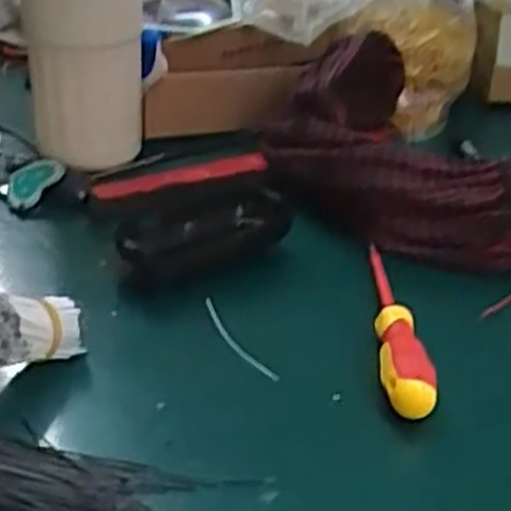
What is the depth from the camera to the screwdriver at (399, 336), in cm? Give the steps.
Opposite edges: (368, 246), (436, 406)
True size across the view ≈ 9.6 cm
Size in the image = √((436 − 368)² + (406 − 246)²) = 174 px
Focal length ≈ 920 px
Distance from the camera = focal length × true size ÷ size in the image = 920 × 9.6 ÷ 174 = 50.8 cm
